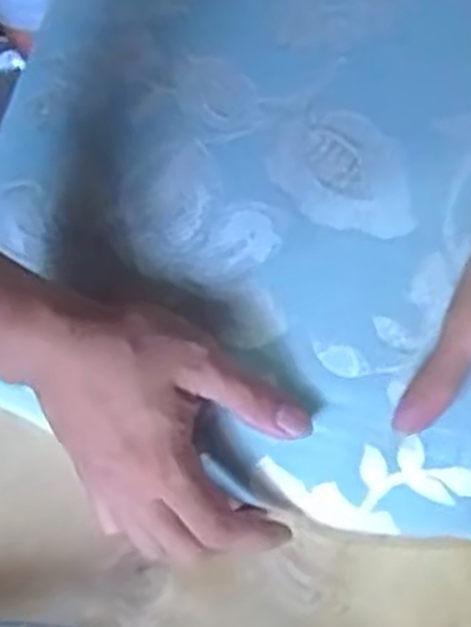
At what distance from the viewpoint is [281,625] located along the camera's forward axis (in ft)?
1.404

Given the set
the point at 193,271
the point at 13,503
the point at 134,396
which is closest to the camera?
the point at 134,396

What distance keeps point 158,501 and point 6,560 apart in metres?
0.109

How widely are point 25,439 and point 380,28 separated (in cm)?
28.6

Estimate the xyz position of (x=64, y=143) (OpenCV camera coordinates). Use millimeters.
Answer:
(-90, -91, 479)

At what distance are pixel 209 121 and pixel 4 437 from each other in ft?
0.646

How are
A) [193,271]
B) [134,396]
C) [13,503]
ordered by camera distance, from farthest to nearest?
[13,503]
[193,271]
[134,396]

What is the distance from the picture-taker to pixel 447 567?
43.0cm

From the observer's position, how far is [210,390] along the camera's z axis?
15.45 inches

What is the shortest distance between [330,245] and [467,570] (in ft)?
0.542

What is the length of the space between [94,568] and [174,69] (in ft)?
0.840

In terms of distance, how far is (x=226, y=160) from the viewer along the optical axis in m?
0.446

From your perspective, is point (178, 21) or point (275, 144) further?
point (178, 21)

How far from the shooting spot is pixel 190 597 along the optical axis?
438 millimetres

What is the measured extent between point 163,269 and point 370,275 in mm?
100

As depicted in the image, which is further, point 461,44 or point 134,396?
point 461,44

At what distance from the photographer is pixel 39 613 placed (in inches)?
17.56

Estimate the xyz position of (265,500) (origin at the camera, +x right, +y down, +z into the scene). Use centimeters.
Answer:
(1.5, 8.7, 43.5)

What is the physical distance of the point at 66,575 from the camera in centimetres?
45.1

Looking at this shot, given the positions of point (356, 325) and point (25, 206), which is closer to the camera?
point (356, 325)

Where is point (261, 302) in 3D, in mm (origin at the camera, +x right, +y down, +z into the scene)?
(12, -5, 420)

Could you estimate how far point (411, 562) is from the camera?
0.434 metres

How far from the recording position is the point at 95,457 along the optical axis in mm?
405
